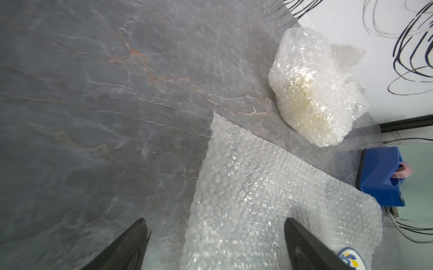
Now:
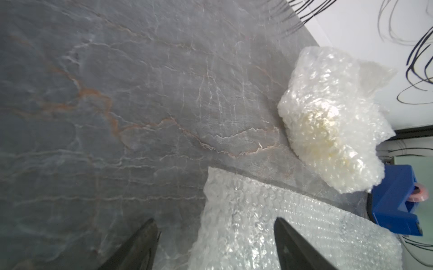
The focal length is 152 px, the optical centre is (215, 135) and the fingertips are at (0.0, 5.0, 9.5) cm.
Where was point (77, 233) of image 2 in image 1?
[130, 137]
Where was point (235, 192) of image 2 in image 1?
[233, 135]
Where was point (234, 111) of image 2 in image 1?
[233, 80]
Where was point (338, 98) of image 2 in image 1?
[311, 66]
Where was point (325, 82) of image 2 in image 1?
[302, 54]
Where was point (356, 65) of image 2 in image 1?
[326, 41]
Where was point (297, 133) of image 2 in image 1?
[283, 98]
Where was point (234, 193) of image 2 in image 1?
[232, 135]
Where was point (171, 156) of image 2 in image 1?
[187, 103]
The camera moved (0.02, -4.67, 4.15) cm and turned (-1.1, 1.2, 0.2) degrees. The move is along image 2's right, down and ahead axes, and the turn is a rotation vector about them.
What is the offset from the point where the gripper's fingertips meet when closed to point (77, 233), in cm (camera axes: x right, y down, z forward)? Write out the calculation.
Match in image 1: (130, 137)
Lens distortion: small
Corrected for the turn = (130, 137) rotated by (1.1, -1.2, -0.2) degrees = (126, 134)
Shift in y = 134 - 233 = -99 px
Pixels from centre = 134 - 135 = -1 px
Depth = (focal length * move down - pixels from centre * move ahead) / shift = (152 * (-4.67) - (-1) * 4.15) / (-99) = (-709.84 - (-4.15)) / (-99) = -705.69 / (-99) = 7.1 cm
Right of the camera: about -6.5 cm
Down from the camera: about 4.3 cm
Offset = (right, down, depth) - fingertips = (-6.5, 4.3, 7.1) - (0.0, 5.0, 9.5) = (-6.5, -0.7, -2.4) cm
Between the fingers? no
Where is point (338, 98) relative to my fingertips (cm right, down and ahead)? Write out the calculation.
Match in image 1: (311, 66)
Lens distortion: small, but non-square pixels can throw off triangulation
Estimated depth: about 12.9 cm
Right of the camera: about 10.5 cm
Down from the camera: about -3.0 cm
Offset = (right, down, depth) - fingertips = (10.5, -3.0, 12.9) - (0.0, 5.0, 9.5) = (10.5, -8.0, 3.4) cm
Between the fingers? no
